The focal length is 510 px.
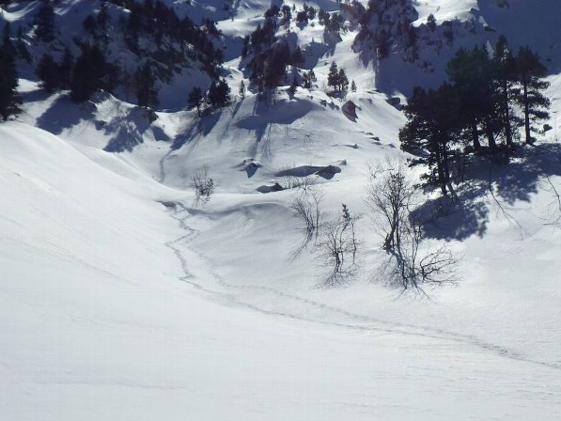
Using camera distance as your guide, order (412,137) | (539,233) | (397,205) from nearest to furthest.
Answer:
(539,233) < (397,205) < (412,137)

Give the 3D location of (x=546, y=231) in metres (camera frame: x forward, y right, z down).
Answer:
(25.21, 13.94, 1.10)

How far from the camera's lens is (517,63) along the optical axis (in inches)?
1523

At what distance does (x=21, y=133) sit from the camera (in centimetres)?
4690

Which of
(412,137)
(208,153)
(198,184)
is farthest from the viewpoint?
(208,153)

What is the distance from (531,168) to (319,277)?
675 inches

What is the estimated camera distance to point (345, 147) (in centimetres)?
7489

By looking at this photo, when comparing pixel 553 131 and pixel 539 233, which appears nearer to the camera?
pixel 539 233

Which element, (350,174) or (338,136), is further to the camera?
(338,136)

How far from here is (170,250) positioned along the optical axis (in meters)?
36.9

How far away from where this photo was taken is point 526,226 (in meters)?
26.7

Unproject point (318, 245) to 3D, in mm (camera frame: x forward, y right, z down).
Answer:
(33440, 2596, 2222)

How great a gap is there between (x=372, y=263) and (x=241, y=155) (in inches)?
1909

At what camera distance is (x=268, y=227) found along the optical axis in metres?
40.1

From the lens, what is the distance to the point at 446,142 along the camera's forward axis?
36.8 metres

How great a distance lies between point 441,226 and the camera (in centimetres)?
3131

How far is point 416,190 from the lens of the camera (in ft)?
129

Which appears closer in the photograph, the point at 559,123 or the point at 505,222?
the point at 505,222

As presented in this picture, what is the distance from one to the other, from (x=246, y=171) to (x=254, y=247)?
34777 millimetres

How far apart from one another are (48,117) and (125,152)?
14.0 metres

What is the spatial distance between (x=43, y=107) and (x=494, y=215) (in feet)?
246

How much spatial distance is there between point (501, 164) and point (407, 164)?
10766mm

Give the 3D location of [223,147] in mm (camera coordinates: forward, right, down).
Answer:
(78429, -8279, -9806)
